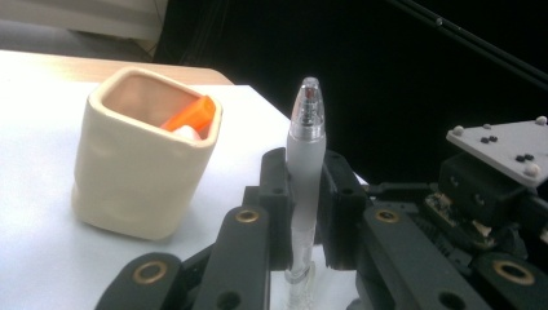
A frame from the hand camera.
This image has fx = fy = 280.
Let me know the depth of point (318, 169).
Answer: Close to 0.094 m.
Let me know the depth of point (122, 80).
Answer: Close to 0.202 m.
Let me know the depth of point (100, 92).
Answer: Close to 0.173 m.
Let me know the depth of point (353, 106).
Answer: Close to 1.081 m.
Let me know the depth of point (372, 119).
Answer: Close to 1.046 m.
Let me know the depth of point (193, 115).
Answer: Close to 0.210 m.
